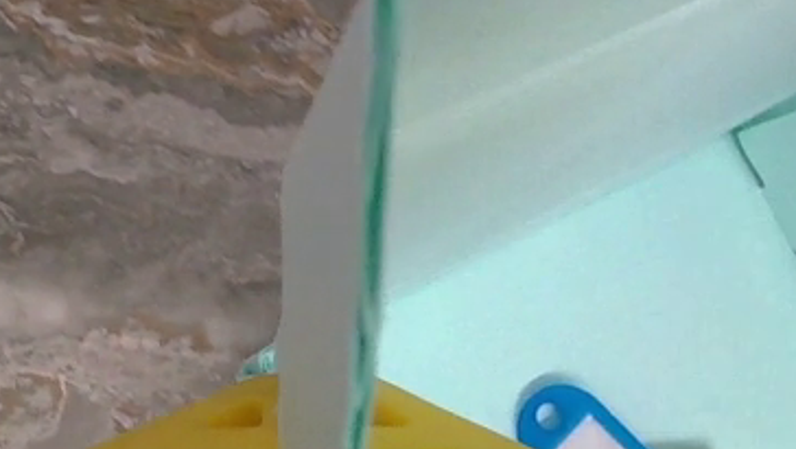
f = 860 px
Prompt: Where does the label sit laterally compared with the fingertips? A rough figure will do.
Response: Right by 3 in

Prompt: In the picture from the camera on the wrist, what's the up/down difference between the label and the gripper's direction line? A rough figure will do.
Response: Down by 3 in

Prompt: How far must the end effector move forward until its tips are level with the label? A rough figure will do.
Response: 3 in

